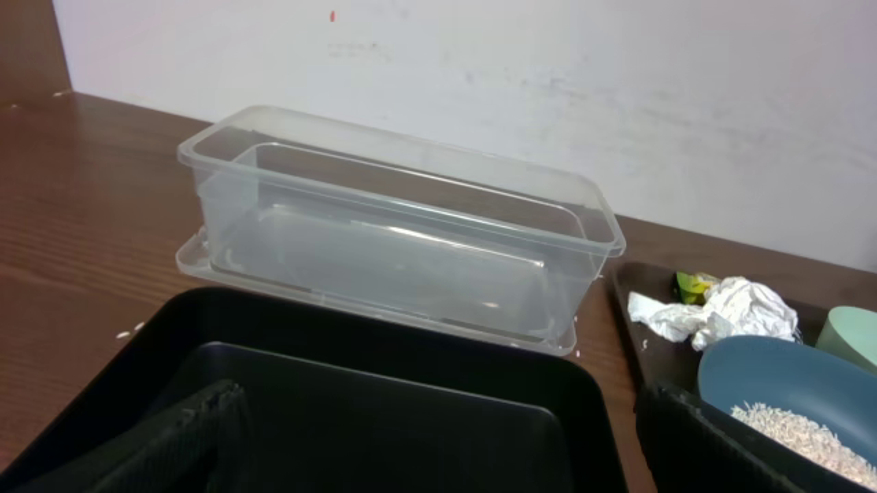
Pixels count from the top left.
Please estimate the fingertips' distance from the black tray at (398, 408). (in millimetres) Looks like 199 millimetres.
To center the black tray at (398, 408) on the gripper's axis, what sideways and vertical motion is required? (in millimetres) In the gripper frame, pointing the fingers straight at the black tray at (398, 408) calls for a shift of 27 millimetres to the left and 142 millimetres down.
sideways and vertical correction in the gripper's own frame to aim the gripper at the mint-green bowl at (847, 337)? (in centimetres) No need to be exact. The gripper should go 34 centimetres to the right and 16 centimetres down.
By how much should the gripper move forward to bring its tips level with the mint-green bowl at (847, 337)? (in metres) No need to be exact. 0.23 metres or so.
